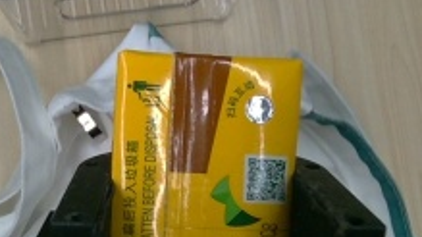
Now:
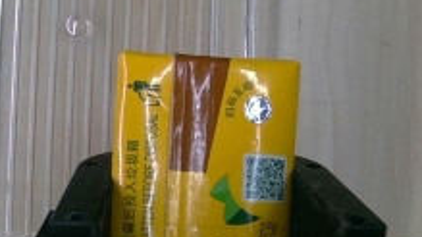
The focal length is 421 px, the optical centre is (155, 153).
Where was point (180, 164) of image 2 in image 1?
moved
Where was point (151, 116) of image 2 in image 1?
moved
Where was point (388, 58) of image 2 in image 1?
out of view
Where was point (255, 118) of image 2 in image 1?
moved
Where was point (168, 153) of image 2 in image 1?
moved
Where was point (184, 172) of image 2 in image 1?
moved
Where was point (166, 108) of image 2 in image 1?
moved
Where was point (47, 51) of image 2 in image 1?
out of view
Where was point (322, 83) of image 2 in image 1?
out of view
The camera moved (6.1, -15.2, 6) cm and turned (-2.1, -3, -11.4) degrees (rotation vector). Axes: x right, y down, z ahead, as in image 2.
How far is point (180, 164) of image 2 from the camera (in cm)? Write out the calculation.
Match in image 1: it moved, so can't triangulate
Depth: about 7.4 cm
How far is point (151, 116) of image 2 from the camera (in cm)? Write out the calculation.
Match in image 1: it moved, so can't triangulate
Depth: about 7.5 cm
